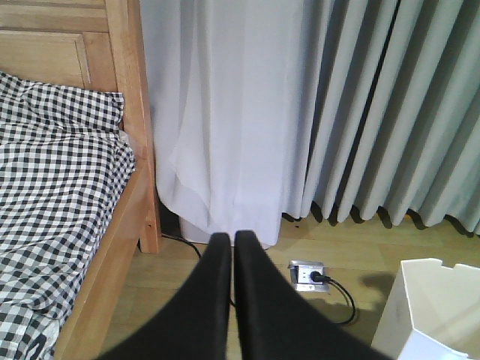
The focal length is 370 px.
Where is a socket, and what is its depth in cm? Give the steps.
Location: (302, 269)
Edge pixels: (308, 261), (308, 291)
Span in the image = 291 - 261 = 30 px
Actual span ≈ 9.9 cm
Distance = focal length · actual span / span in the image = 370 · 9.9 / 30 = 122.1 cm
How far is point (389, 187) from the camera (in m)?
1.429
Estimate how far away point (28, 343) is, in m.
0.495
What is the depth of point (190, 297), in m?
0.080
